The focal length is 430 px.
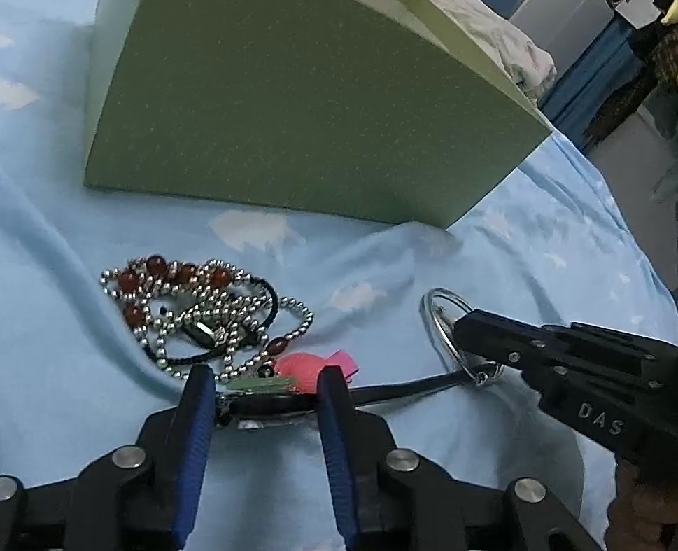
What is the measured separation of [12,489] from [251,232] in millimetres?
142

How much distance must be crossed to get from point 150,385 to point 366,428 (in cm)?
7.2

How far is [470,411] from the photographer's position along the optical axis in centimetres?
19.5

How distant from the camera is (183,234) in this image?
0.16m

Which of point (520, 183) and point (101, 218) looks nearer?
point (101, 218)

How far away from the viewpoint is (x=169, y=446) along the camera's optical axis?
78mm

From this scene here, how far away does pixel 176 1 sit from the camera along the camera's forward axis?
0.10 m

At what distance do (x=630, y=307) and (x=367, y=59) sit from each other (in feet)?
1.92

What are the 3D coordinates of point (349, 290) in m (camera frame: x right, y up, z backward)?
(0.005, -0.007, -0.192)

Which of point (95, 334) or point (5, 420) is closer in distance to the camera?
point (5, 420)

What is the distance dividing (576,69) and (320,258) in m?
2.64

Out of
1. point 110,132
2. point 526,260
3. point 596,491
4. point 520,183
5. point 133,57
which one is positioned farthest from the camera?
point 520,183

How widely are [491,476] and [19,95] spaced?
285mm

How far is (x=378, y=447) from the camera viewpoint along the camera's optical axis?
8.7cm

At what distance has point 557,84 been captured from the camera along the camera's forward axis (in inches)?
85.18

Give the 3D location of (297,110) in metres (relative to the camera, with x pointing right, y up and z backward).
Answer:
(-0.015, 0.064, -0.159)

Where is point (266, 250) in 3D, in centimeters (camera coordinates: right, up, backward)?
(-3.0, 1.1, -18.1)

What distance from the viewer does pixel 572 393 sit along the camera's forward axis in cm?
14.3

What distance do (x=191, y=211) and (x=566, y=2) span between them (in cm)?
231.7

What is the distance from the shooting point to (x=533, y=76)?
95.1 centimetres

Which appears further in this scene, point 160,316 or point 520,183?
point 520,183

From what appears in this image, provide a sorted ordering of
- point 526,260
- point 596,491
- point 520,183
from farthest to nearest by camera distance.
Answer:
point 520,183 > point 526,260 > point 596,491

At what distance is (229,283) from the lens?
0.511 ft
